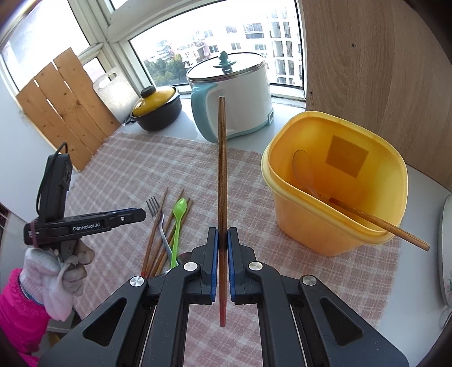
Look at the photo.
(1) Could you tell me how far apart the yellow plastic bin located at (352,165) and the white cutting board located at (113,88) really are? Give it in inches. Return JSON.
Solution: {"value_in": 31.0}
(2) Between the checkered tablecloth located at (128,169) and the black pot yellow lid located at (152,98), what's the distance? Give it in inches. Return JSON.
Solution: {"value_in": 8.3}
